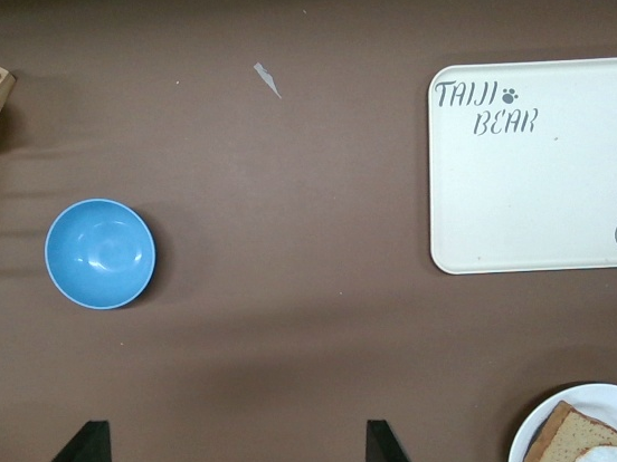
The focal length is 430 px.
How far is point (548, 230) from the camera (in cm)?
56.0
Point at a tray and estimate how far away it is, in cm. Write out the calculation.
Pixel: (525, 135)
Edges: (524, 64), (527, 270)
Apparent span = √((527 - 524)² + (270 - 64)²) = 206 px
Real span ≈ 26.4 cm
Distance from the camera = focal length × real span / apparent span = 430 × 26.4 / 206 = 55.1 cm
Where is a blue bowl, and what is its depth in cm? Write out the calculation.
Pixel: (98, 243)
Edges: (45, 253), (154, 253)
Apparent span = 154 - 45 = 109 px
Real span ≈ 13.0 cm
Distance from the camera = focal length × real span / apparent span = 430 × 13.0 / 109 = 51.3 cm
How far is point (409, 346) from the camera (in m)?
0.578
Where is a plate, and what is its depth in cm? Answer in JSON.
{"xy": [597, 401], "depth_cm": 56.0}
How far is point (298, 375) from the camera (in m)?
0.582
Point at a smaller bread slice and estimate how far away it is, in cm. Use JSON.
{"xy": [570, 433], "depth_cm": 54.5}
